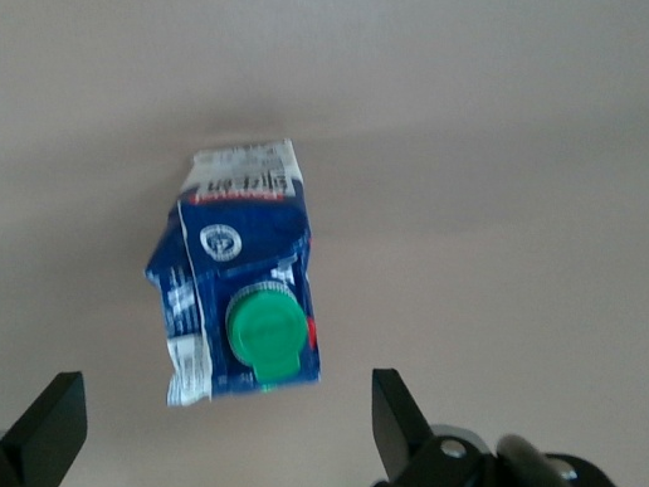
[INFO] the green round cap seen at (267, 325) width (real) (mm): 32
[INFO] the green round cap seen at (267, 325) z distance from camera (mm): 194
